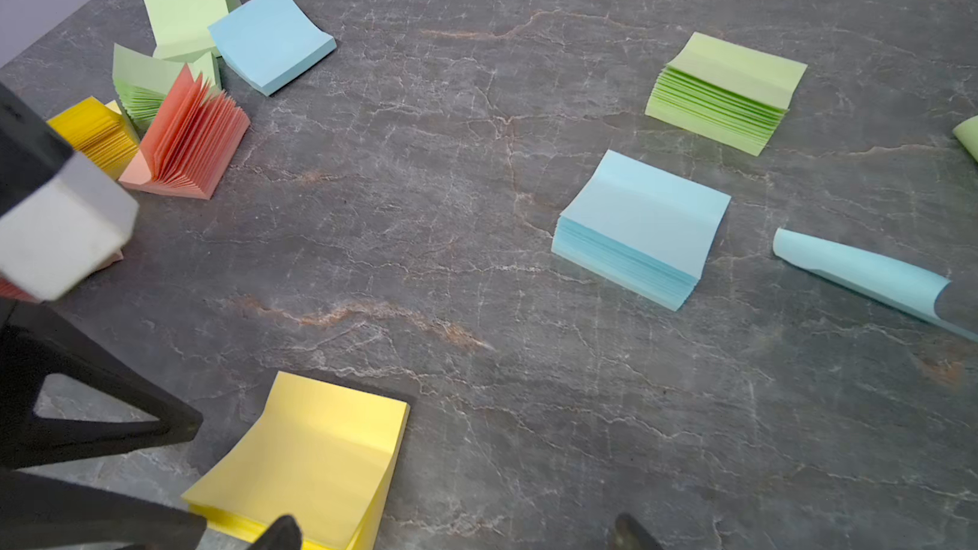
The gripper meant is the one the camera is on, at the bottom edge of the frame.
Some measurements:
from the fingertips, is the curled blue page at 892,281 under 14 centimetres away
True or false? False.
